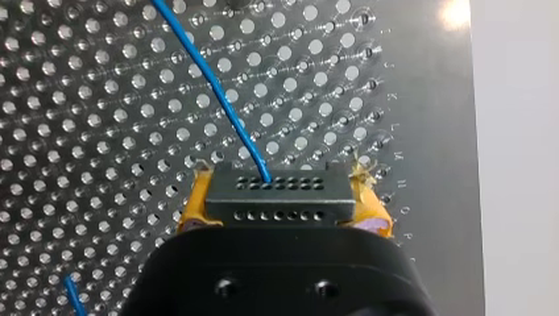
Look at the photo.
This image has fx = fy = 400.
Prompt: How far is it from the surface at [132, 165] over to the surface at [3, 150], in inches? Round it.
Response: ~4 inches

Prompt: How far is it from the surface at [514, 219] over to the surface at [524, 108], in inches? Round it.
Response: ~3 inches

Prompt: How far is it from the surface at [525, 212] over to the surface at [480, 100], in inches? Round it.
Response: ~4 inches

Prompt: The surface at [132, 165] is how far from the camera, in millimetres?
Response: That's 290 millimetres.

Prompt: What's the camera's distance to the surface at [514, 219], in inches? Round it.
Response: Maybe 12 inches.

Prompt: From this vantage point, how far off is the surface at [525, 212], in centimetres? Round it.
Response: It's about 31 centimetres away.

